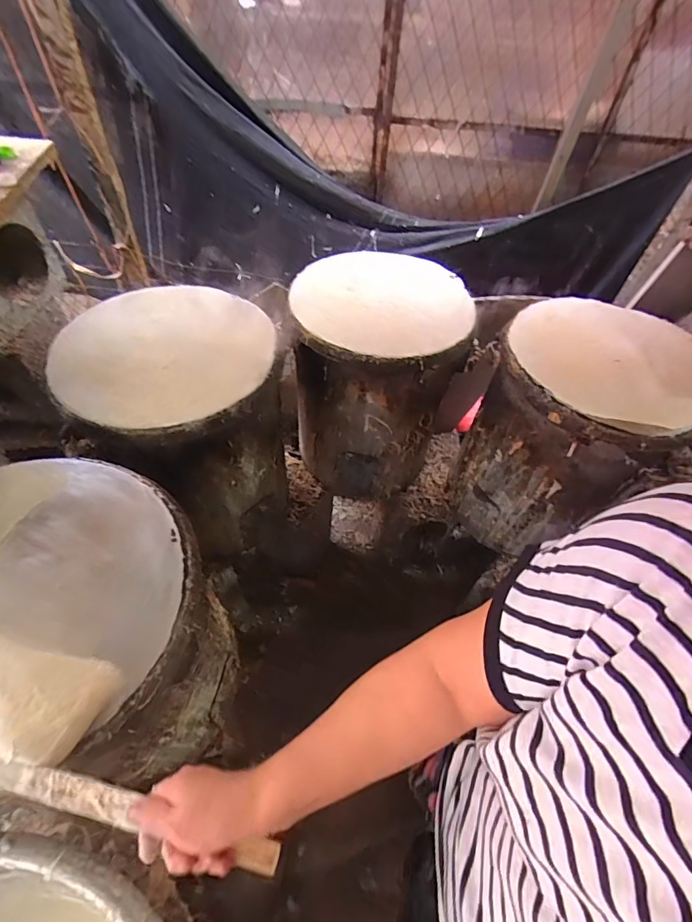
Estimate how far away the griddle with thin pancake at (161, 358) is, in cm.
72.6
